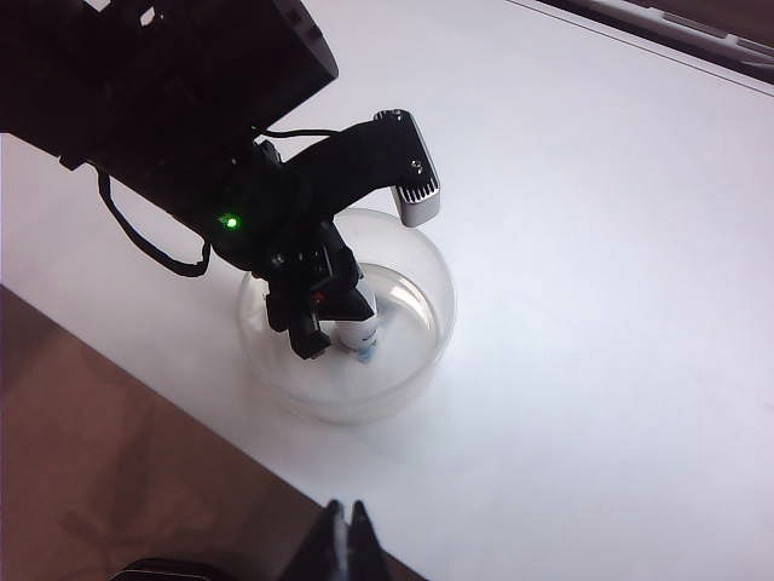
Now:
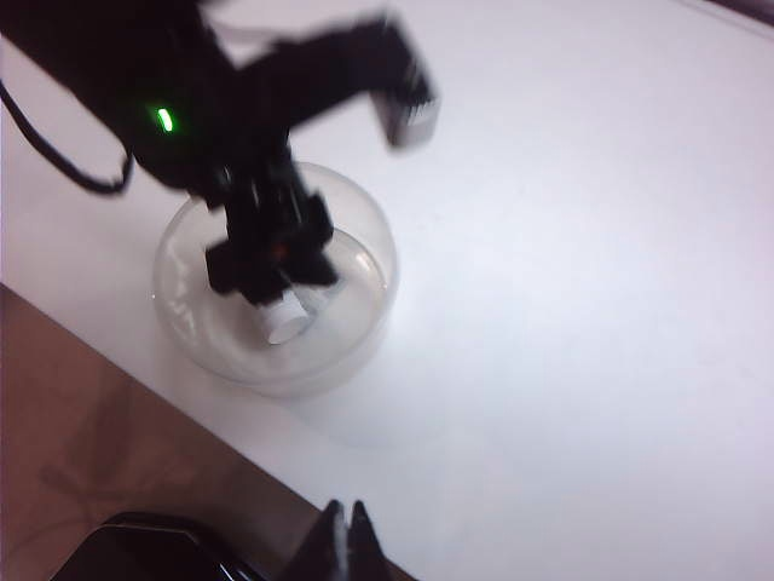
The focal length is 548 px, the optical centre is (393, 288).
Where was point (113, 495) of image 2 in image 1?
[133, 541]
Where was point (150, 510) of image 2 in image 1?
[170, 555]
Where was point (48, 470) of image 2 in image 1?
[70, 516]
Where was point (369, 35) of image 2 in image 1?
moved
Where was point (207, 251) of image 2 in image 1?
moved
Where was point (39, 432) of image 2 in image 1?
[62, 478]
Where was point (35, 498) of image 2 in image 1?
[57, 544]
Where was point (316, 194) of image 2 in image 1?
moved
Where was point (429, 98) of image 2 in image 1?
moved
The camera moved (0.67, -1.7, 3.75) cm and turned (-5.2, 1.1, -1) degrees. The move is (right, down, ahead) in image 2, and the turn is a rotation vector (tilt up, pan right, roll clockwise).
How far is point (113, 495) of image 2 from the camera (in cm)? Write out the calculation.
In image 1: (133, 541)
Lens distortion: small
Corrected for the turn = (133, 541) rotated by (5.2, -1.1, 1) degrees = (126, 480)
Disparity in y = 480 - 495 = -15 px
Pixels from centre = 480 - 288 = 192 px
Depth = (focal length * move down - pixels from centre * move ahead) / disparity = (548 * (-1.7) - 192 * 3.75) / (-15) = (-931.6 - 720) / (-15) = -1651.6 / (-15) = 110.1 cm
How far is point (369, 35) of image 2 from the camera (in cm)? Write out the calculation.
In image 1: it moved, so can't triangulate
Estimated depth ~ 22.8 cm
